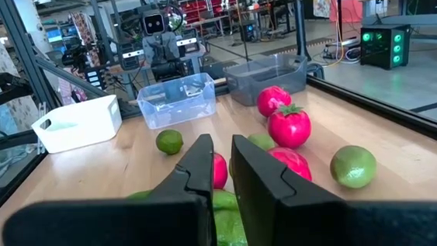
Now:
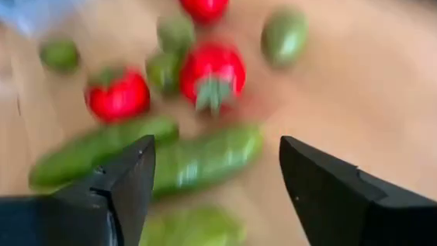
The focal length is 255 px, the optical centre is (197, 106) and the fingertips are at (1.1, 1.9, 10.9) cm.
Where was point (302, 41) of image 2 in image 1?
[369, 175]
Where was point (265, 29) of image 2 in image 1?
[334, 157]
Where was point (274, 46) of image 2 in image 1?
[340, 170]
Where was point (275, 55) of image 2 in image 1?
[340, 177]
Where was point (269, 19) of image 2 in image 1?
[338, 149]
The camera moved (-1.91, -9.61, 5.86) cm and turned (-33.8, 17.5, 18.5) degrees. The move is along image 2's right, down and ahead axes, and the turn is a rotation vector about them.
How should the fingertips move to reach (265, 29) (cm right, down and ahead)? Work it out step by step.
In image 1: (334, 157)
Lens distortion: small
With the camera's turn undone = (334, 157) rotated by (33.8, -17.5, -18.5) degrees = (237, -30)
Disparity in y = -30 − 29 = -59 px
Pixels from centre = -30 − 106 = -136 px
Depth = (focal length × move down − pixels from centre × move ahead) ÷ disparity = (255 × (-9.61) − (-136) × 5.86) ÷ (-59) = (-2450.55 − (-796.96)) ÷ (-59) = -1653.59 ÷ (-59) = 28.0 cm
Right of the camera = (x − centre x) × depth ÷ focal length = (265 − 197) × 28.0 ÷ 255 = 7.5 cm
Down from the camera = (y − centre y) × depth ÷ focal length = (29 − 106) × 28.0 ÷ 255 = -8.5 cm
Offset = (right, down, depth) − fingertips = (7.5, -8.5, 28.0) − (1.1, 1.9, 10.9) = (6.4, -10.4, 17.1) cm
Between the fingers? no
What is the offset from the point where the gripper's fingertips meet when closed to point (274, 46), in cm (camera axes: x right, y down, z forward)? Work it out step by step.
In image 1: (340, 170)
Lens distortion: small
With the camera's turn undone = (340, 170) rotated by (33.8, -17.5, -18.5) degrees = (244, -18)
Disparity in y = -18 − 46 = -64 px
Pixels from centre = -18 − 106 = -124 px
Depth = (focal length × move down − pixels from centre × move ahead) ÷ disparity = (255 × (-9.61) − (-124) × 5.86) ÷ (-64) = (-2450.55 − (-726.64)) ÷ (-64) = -1723.91 ÷ (-64) = 26.9 cm
Right of the camera ≈ 8.2 cm
Down from the camera ≈ -6.5 cm
Offset = (right, down, depth) − fingertips = (8.2, -6.5, 26.9) − (1.1, 1.9, 10.9) = (7.1, -8.4, 16.0) cm
Between the fingers? no
